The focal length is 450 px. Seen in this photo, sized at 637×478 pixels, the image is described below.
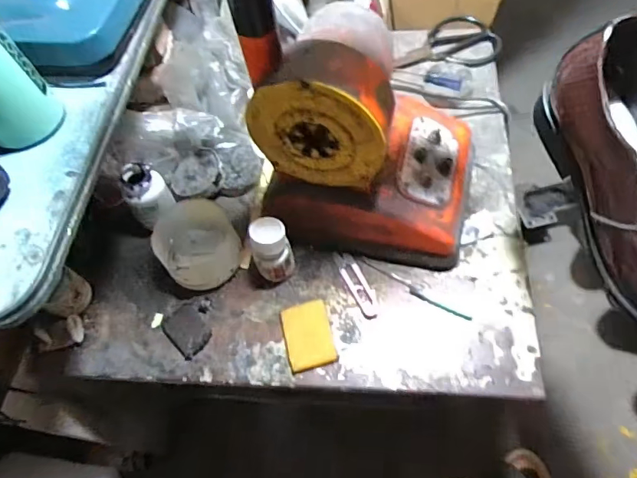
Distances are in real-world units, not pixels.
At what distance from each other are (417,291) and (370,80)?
0.800ft

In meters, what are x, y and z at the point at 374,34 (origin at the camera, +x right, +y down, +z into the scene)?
(0.054, -0.196, 0.431)

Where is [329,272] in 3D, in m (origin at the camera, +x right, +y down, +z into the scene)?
(0.014, 0.040, 0.542)

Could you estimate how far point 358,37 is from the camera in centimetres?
42.3

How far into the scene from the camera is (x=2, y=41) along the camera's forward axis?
36.1cm

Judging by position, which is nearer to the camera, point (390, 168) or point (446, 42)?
point (390, 168)

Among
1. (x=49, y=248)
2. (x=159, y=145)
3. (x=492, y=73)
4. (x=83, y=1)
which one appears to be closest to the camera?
(x=49, y=248)

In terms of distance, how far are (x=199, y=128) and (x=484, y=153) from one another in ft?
1.221

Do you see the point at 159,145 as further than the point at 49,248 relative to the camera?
Yes

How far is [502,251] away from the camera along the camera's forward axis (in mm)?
524

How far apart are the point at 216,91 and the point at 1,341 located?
0.374 m

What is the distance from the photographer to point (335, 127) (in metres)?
0.401

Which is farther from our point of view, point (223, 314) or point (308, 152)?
point (223, 314)

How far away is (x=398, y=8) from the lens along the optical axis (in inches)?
30.05

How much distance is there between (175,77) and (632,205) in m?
0.521

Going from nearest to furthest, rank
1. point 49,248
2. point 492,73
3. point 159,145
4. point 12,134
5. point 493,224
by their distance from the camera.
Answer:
1. point 49,248
2. point 12,134
3. point 493,224
4. point 159,145
5. point 492,73

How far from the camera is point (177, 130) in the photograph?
0.566m

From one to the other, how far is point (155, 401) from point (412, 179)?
0.578 m

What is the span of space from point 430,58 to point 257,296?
44.6 centimetres

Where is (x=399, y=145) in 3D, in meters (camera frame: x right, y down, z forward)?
(0.092, -0.105, 0.506)

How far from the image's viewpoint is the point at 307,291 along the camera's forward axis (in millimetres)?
532

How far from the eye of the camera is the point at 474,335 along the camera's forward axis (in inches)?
18.99

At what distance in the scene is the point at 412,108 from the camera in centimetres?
54.4
